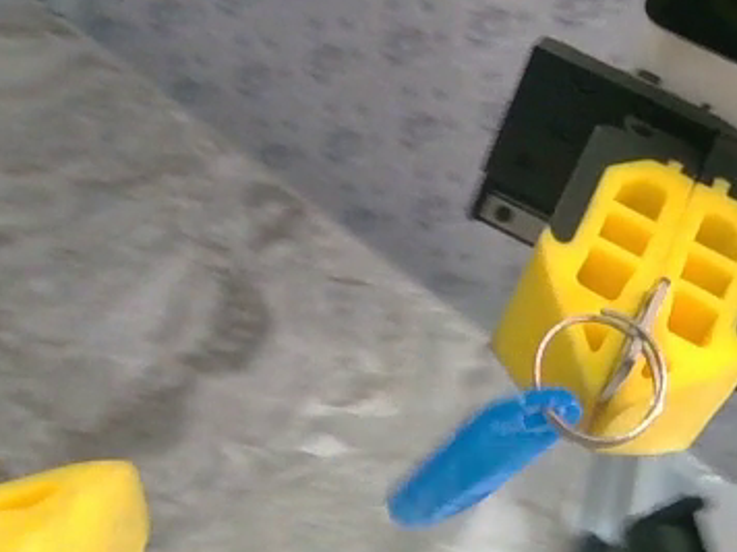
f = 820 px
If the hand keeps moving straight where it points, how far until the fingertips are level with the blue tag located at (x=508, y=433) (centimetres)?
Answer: Roughly 5.4 cm.
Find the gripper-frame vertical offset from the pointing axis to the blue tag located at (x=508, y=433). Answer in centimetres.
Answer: Down 3.6 cm.
